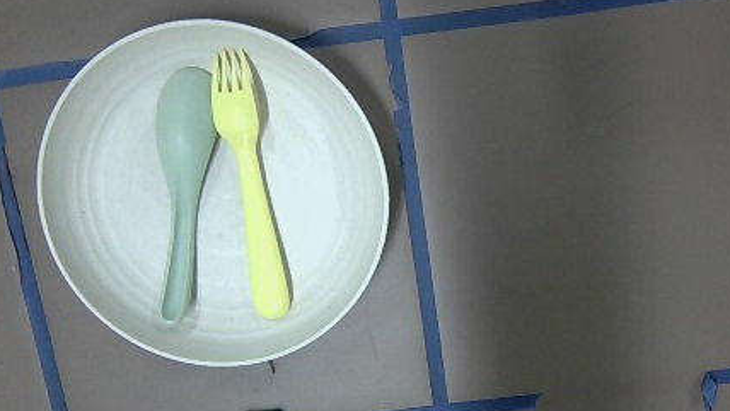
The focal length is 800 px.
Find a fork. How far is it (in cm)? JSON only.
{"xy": [236, 115], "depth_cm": 45.3}
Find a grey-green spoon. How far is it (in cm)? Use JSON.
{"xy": [186, 133], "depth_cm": 45.7}
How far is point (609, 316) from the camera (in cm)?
49.4
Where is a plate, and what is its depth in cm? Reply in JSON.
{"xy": [103, 196], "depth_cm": 47.3}
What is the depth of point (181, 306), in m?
0.483
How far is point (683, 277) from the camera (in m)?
0.489
